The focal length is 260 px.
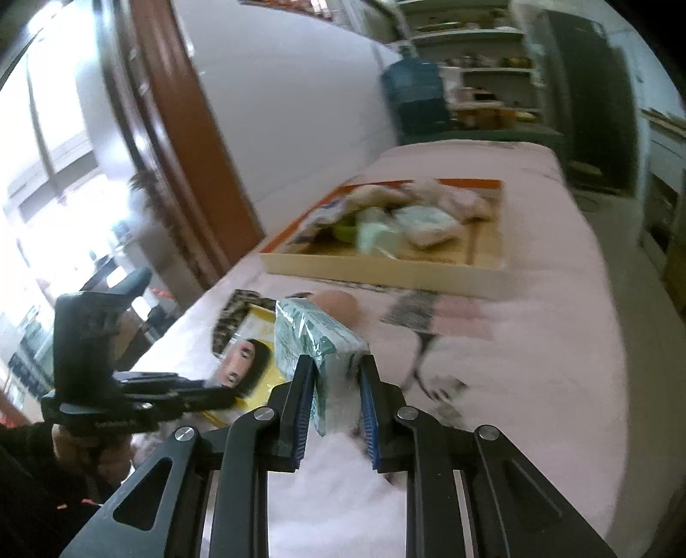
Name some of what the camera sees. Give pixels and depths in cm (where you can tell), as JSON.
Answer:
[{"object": "wooden headboard", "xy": [184, 141], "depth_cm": 31.3}, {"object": "box", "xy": [386, 270], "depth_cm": 25.1}, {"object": "green-and-white tissue pack", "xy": [317, 339], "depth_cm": 11.9}, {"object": "dark fridge", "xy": [596, 94]}, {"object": "blue water jug", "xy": [411, 98]}]

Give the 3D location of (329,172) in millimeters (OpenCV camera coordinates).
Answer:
(-25, -319, 645)

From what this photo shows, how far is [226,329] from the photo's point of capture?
0.24m

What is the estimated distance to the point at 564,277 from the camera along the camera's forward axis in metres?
0.19

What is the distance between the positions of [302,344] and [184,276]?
1.971ft

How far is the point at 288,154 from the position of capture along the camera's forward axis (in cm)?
51.2

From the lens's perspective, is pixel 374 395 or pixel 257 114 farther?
pixel 257 114

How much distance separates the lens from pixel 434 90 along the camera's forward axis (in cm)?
89.0

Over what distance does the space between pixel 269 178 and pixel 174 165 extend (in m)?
0.20

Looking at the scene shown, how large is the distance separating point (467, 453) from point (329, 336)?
0.07 metres

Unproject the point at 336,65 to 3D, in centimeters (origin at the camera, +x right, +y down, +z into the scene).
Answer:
(-0.7, -73.5, 62.1)

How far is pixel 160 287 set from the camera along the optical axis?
903mm

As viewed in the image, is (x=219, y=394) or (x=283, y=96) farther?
(x=283, y=96)

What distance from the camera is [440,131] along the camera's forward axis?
3.312 feet

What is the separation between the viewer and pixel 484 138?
2.901ft

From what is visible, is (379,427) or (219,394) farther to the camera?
(219,394)

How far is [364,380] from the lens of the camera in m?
0.10

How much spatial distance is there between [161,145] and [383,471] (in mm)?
492
